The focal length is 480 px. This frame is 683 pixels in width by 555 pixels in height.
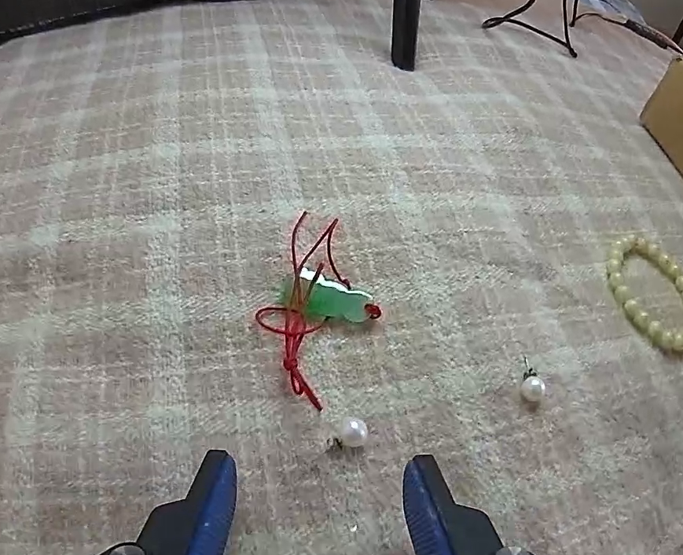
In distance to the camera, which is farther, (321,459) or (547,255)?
(547,255)

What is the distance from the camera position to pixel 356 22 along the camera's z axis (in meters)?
0.299

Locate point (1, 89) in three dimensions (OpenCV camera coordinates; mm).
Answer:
(-193, -118, 216)

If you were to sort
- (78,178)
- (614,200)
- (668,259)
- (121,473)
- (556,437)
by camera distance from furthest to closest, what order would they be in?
(614,200)
(668,259)
(78,178)
(556,437)
(121,473)

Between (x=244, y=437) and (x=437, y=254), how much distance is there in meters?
0.100

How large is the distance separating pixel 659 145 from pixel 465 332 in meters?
0.251

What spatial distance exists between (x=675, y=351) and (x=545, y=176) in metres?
0.106

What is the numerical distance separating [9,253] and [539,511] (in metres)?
0.209

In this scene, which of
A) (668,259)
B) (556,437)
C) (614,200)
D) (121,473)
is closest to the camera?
(121,473)

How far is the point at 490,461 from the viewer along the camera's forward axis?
139mm

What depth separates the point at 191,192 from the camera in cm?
18.4

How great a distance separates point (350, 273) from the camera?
6.79 inches

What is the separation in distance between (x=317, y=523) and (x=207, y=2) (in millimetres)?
326

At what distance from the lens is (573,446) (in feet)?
0.477

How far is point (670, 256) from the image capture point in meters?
0.214

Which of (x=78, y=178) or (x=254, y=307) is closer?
(x=254, y=307)

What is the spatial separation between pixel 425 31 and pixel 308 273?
23.3 cm

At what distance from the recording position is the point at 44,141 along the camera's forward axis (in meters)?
0.192

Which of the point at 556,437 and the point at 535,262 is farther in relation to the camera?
the point at 535,262

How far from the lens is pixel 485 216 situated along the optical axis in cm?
20.1

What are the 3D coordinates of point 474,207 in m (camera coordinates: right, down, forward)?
(0.057, -0.031, 0.204)

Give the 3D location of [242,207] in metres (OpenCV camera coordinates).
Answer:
(-0.038, -0.028, 0.183)

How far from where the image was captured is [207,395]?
13.7 cm
